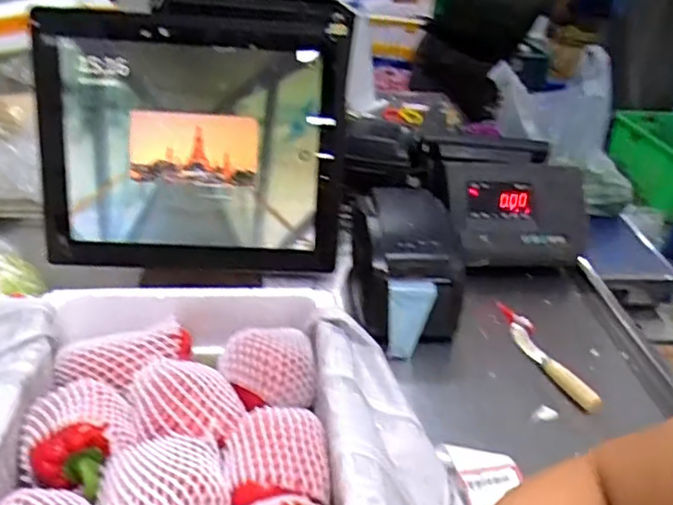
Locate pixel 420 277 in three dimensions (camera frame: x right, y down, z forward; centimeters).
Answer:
(11.7, 3.5, 85.6)

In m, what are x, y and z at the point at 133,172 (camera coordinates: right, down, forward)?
(-0.280, -0.111, 0.860)

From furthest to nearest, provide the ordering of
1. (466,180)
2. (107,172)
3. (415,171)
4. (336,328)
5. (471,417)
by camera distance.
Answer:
1. (415,171)
2. (466,180)
3. (107,172)
4. (471,417)
5. (336,328)

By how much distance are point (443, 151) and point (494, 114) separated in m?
0.768

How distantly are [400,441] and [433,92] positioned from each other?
1.381m

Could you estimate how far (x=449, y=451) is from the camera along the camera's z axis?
0.699 metres

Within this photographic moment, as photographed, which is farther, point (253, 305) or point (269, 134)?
point (269, 134)

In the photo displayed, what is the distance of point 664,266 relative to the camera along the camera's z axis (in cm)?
153.0

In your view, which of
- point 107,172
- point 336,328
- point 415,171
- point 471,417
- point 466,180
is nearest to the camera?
point 336,328

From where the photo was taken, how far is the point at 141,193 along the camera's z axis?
0.868m

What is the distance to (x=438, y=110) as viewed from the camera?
1.729 m

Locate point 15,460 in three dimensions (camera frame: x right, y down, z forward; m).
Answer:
(-0.246, 0.159, 0.474)

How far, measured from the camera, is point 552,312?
96.5 cm

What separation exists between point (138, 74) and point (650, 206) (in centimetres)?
243.9

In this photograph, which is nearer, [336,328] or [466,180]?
[336,328]

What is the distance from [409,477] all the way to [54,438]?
0.284 meters

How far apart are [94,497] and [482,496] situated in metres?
0.403

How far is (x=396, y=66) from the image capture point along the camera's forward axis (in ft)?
9.059

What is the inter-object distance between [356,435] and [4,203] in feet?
2.979

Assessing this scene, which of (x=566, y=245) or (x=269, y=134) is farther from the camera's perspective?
(x=566, y=245)

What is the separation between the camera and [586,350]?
2.953ft

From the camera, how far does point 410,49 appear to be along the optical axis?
259.7cm

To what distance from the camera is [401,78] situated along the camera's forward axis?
281.2 cm
